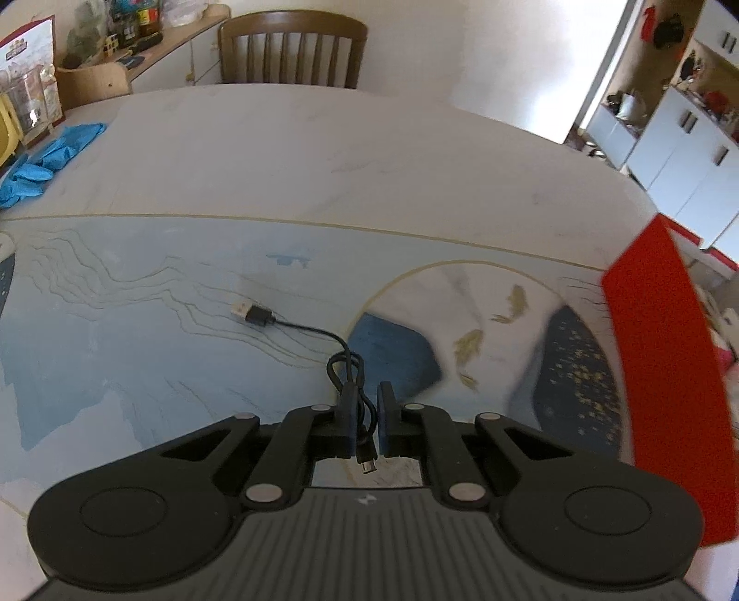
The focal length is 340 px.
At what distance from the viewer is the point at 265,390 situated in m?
0.210

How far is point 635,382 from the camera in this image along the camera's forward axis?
0.757 feet

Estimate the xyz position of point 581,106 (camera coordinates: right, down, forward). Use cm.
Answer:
(81.2, -76.5, 95.6)

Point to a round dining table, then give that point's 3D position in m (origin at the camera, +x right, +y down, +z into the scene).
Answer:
(324, 162), at (-0.045, -0.152, 0.338)

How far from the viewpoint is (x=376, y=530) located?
0.049 m

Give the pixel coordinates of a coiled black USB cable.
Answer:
[351,375]

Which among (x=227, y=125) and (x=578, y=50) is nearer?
(x=227, y=125)

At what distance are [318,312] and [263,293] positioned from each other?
0.147ft

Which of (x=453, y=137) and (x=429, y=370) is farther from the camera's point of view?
(x=453, y=137)

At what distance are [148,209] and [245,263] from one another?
13.3cm

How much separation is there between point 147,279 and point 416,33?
1.078m

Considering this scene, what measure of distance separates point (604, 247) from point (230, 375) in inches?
16.46

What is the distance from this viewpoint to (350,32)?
2.465 ft

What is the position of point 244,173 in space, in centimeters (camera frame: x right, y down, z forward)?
(-12.4, -13.6, 31.7)

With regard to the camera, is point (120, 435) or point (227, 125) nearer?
point (120, 435)

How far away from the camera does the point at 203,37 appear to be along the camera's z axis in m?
0.635

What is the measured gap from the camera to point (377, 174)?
1.111 ft

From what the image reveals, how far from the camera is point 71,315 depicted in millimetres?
209

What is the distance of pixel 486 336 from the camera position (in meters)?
0.254
